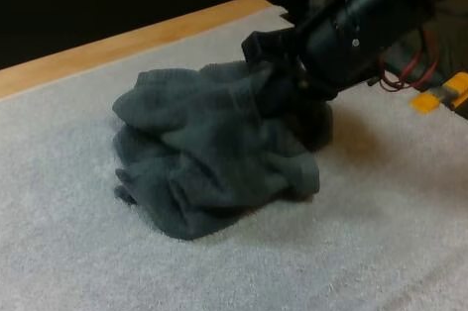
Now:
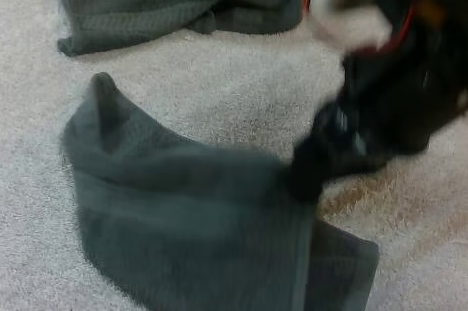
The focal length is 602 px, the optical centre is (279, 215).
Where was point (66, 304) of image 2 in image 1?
out of view
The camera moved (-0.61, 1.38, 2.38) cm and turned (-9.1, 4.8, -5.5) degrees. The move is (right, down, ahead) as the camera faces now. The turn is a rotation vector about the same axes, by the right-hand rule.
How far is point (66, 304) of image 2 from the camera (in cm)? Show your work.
In image 1: out of view, so can't triangulate
Depth by eye ≈ 33.5 cm
